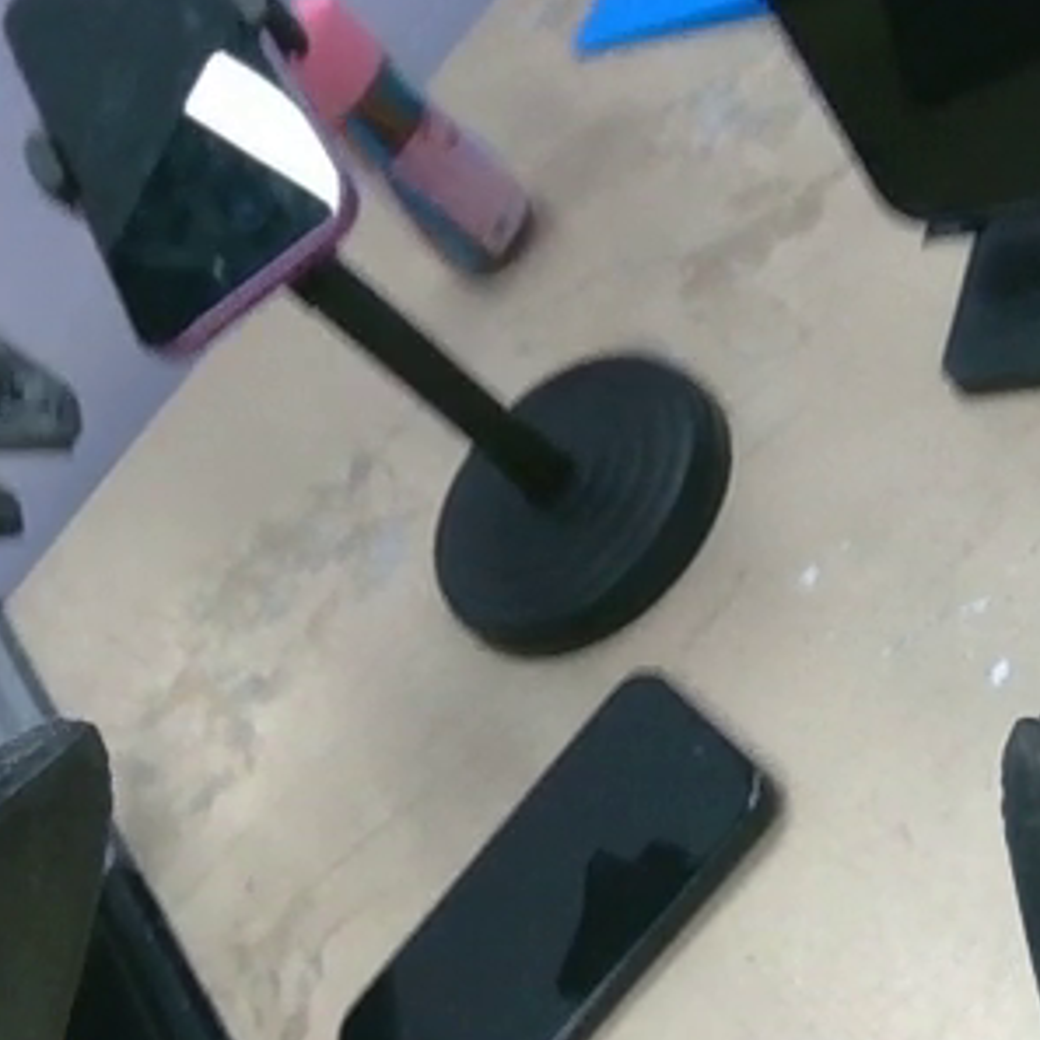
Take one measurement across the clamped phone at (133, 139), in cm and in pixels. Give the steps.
True span ≈ 7.3 cm
Opposite edges: (51, 191), (267, 55)
Span in the image = √((267 - 51)² + (191 - 55)²) = 255 px
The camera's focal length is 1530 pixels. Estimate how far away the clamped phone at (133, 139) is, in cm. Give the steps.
Distance = focal length · true span / span in the image = 1530 · 7.3 / 255 = 43.8 cm
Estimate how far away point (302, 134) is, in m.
0.39
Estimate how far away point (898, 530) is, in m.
0.42
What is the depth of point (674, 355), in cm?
52.4
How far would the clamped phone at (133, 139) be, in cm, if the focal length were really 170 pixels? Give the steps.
Distance = focal length · true span / span in the image = 170 · 7.3 / 255 = 4.9 cm
